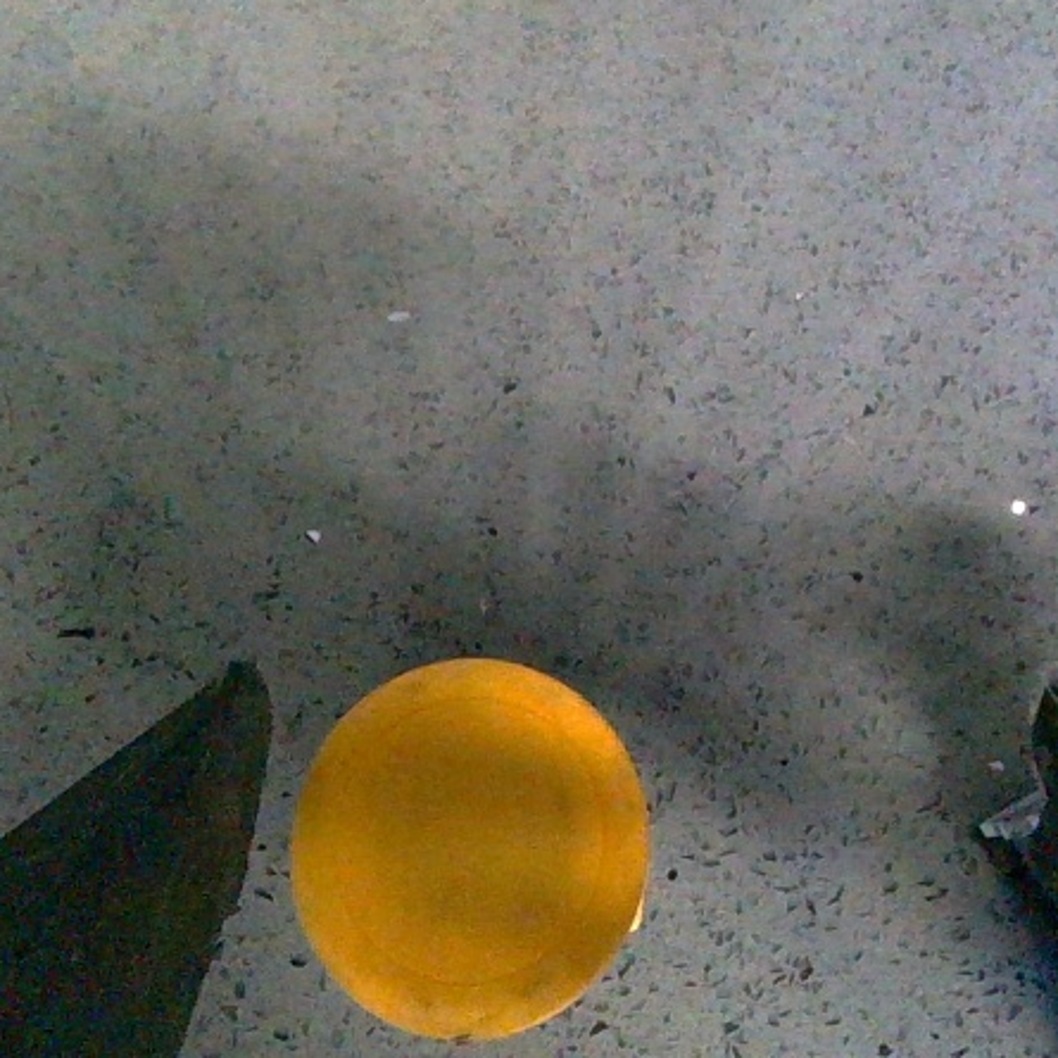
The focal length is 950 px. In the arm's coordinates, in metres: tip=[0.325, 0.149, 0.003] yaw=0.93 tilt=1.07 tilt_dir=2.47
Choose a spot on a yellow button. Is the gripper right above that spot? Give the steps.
Yellow button: pixel (471, 852)
Going straight down, the gripper lands at: (638, 709)
Error right in the image ~ -0.017 m
Error up in the image ~ -0.016 m
Image right, in the arm's axes = (cos(yaw), sin(yaw)) = (cos(0.93), sin(0.93)) = (0.598, 0.802)
Image up, in the arm's axes = (-sin(yaw), cos(yaw)) = (-0.802, 0.598)
Move = error right * image right + error up * image up = -0.017 * (0.598, 0.802) + (-0.016) * (-0.802, 0.598) = (0.003, -0.023) m
New position = tip + move = (0.325, 0.149) + (0.003, -0.023) = (0.328, 0.126) m
Distance to move = sqrt(0.003**2 + (-0.023)**2) = 0.023 m
Lined up (within 0.02 m)? 0.023 >= 0.02, so no
